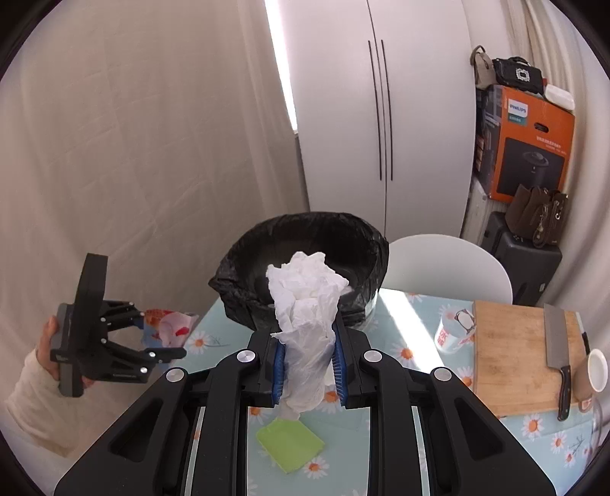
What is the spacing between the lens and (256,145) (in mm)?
929

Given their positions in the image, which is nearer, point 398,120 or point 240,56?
point 240,56

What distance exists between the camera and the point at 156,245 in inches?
22.83

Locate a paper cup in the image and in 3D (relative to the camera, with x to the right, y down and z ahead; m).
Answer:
(453,330), at (0.265, 0.135, 0.341)

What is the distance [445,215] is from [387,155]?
0.496 m

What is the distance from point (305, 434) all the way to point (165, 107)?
2.755 ft

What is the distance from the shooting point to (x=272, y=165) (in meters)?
1.064

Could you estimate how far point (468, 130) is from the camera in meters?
0.848

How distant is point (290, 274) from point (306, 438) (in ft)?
1.001

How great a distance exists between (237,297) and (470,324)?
0.393 metres

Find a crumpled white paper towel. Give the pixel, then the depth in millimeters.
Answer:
(305, 305), 95 millimeters

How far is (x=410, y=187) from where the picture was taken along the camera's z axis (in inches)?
46.85

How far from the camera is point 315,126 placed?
1.178 meters

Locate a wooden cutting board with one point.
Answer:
(514,359)

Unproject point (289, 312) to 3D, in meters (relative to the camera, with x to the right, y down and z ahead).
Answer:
(-0.006, 0.024, 0.093)

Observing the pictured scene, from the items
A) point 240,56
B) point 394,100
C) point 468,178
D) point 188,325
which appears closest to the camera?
point 188,325

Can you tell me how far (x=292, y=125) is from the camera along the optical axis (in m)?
1.204

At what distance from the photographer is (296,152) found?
4.253ft

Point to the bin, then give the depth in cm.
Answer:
[254, 261], 43.8 cm

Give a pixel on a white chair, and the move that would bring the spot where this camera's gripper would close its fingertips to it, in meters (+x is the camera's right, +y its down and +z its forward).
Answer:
(446, 263), offset (0.346, -0.014, 0.371)

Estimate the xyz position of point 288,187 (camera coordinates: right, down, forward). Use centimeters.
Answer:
(-8.9, -36.6, 126.5)

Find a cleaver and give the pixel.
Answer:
(558, 350)

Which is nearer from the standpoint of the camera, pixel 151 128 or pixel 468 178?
pixel 151 128
